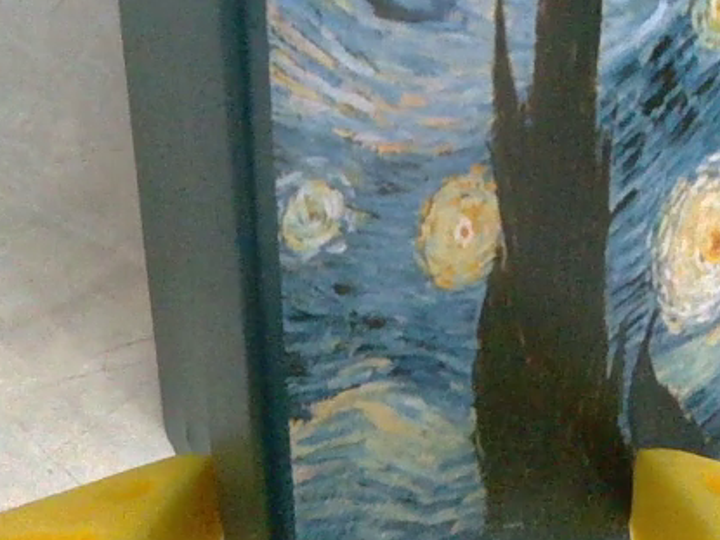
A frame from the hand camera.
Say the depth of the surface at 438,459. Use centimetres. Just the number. 7.6
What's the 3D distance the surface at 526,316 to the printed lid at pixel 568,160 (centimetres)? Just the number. 1.8
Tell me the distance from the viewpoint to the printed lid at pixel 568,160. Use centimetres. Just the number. 7.2
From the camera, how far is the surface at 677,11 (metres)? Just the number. 0.072
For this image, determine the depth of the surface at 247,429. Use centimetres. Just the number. 7.0
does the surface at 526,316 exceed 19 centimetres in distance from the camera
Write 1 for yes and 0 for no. 0
